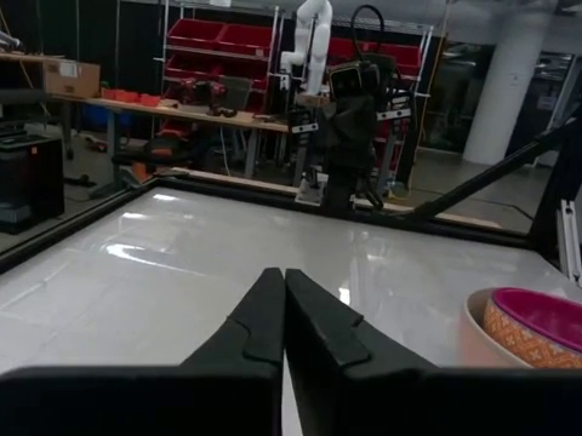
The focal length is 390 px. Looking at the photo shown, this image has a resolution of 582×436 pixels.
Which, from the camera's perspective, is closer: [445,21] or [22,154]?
[22,154]

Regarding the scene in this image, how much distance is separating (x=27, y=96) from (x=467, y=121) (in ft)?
14.658

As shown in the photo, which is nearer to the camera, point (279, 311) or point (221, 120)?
point (279, 311)

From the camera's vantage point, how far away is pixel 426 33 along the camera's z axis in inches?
162.54

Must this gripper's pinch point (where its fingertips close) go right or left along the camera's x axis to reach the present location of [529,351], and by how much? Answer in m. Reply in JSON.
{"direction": "right", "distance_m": 0.186}

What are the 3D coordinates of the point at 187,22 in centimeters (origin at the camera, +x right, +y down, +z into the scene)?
(-92.2, -173.7, 341.4)

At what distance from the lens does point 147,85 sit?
366.2cm

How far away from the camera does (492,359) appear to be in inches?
12.39

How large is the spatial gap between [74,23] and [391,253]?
159.30 inches

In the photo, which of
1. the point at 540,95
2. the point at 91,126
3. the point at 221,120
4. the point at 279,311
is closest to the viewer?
the point at 279,311

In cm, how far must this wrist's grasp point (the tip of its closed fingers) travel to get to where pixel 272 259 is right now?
44.8

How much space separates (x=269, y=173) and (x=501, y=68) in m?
3.123

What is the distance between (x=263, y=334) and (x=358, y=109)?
534mm

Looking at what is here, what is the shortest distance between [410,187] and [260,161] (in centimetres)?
136.4

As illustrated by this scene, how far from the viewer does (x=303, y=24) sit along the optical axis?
2541 mm

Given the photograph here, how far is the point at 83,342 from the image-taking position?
0.330 metres

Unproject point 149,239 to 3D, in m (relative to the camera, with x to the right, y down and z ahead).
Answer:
(-0.204, 0.031, 0.551)

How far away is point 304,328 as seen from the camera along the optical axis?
0.263ft

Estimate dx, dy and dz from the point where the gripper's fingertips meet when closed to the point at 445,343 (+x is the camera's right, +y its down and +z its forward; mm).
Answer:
(163, 114, 321)

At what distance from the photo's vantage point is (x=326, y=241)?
65.5cm

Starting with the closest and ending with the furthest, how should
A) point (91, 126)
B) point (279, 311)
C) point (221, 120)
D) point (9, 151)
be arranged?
1. point (279, 311)
2. point (9, 151)
3. point (221, 120)
4. point (91, 126)

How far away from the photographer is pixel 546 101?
181.79 inches

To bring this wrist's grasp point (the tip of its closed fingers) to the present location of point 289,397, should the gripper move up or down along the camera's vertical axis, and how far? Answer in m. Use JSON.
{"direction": "down", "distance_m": 0.125}

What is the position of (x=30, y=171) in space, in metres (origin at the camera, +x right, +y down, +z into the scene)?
(-1.616, -0.291, 2.293)

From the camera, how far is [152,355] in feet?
1.090

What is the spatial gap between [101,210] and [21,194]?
7.031 feet

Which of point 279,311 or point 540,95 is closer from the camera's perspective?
point 279,311
